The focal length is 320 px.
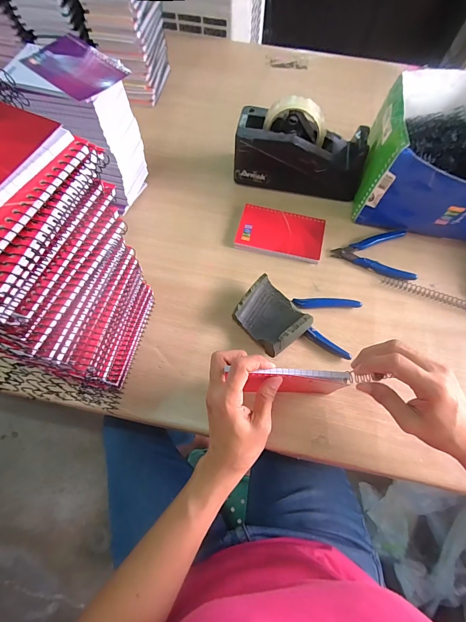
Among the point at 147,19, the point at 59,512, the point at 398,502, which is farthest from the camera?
the point at 59,512

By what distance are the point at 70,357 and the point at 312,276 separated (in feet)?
1.112

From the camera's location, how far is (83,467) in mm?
1194

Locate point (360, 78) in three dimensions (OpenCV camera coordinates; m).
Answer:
(0.275, -0.503, 0.682)

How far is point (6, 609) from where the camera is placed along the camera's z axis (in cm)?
103.1

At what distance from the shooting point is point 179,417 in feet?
1.265

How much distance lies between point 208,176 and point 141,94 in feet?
0.747

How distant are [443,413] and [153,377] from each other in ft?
1.019

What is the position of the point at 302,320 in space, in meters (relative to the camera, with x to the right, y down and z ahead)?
(0.088, 0.012, 0.397)

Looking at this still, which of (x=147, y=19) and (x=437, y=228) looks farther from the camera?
(x=147, y=19)

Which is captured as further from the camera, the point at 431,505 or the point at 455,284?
the point at 431,505

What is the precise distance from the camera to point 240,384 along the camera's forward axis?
0.311 m

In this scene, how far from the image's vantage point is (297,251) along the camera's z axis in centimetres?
47.7

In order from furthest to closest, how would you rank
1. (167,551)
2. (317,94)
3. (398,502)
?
(398,502) > (317,94) > (167,551)

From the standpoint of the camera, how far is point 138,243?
0.487 metres

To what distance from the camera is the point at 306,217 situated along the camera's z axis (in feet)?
1.667

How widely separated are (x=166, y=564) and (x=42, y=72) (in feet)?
1.868

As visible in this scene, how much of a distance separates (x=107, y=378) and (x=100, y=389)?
0.043 ft

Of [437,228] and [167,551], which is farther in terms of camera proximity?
[437,228]

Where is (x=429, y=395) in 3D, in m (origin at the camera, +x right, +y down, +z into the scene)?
(0.171, 0.073, 0.274)

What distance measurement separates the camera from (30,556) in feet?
3.484

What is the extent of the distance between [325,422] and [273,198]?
36.0 centimetres

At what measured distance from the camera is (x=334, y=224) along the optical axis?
512 millimetres
